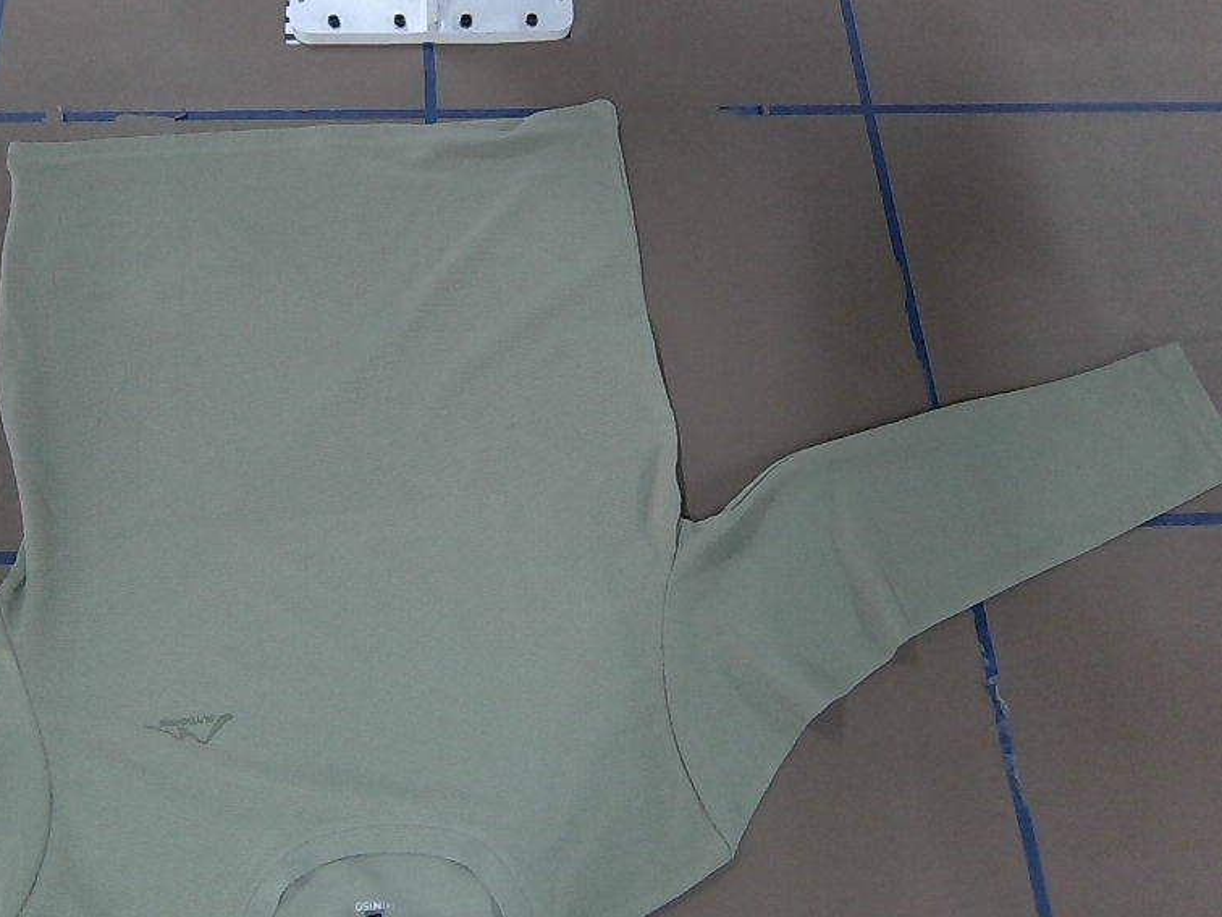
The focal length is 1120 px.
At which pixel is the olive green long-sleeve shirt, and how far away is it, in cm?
(359, 578), 81.4 cm
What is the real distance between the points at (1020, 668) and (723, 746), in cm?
23.1
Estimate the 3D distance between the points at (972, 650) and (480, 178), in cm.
54.2
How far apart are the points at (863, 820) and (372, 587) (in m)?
0.377
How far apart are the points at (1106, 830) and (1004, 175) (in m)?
0.551
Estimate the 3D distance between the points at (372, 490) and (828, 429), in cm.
36.1
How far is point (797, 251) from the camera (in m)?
0.959
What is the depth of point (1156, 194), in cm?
100.2
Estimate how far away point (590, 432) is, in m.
0.874
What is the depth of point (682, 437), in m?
0.877
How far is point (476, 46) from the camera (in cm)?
102.5
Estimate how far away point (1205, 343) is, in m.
0.931
